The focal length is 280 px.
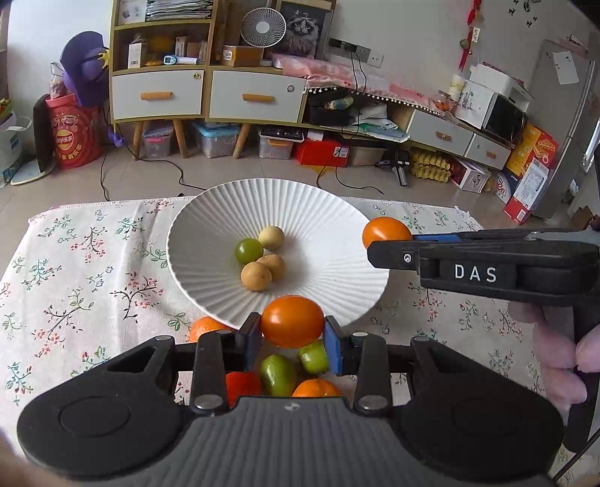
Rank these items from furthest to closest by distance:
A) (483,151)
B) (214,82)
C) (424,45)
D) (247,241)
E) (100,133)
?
(483,151) → (424,45) → (100,133) → (214,82) → (247,241)

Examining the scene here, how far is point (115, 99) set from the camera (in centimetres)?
75.5

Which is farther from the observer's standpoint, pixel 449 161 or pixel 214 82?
pixel 449 161

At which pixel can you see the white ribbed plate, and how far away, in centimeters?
(338, 240), 29.5 centimeters

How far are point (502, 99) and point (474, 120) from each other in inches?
9.26

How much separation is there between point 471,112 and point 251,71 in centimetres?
122.6

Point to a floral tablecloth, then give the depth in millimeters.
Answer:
(75, 285), 215 millimeters

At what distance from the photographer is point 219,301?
0.20m

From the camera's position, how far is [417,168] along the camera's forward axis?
1.33m

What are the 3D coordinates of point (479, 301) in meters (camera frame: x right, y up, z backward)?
(0.245, -0.058, -0.301)

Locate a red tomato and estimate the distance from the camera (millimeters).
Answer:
(244, 386), 166 millimeters

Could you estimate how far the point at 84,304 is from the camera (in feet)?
0.67

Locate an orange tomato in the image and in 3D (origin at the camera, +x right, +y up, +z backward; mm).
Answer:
[291,322], at (0, -33, -139)

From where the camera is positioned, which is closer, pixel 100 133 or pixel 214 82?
pixel 214 82

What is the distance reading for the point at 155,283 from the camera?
0.24 m

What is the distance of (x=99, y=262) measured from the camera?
24.1 centimetres

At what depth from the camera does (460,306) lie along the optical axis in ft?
0.95

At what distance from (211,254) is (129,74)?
3.084 ft

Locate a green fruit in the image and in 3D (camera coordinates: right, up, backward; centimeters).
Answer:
[248, 250], at (-4.0, 0.5, -25.7)

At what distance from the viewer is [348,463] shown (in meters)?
0.04

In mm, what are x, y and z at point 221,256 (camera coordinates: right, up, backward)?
(-66, 0, -258)

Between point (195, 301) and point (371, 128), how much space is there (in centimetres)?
113.3
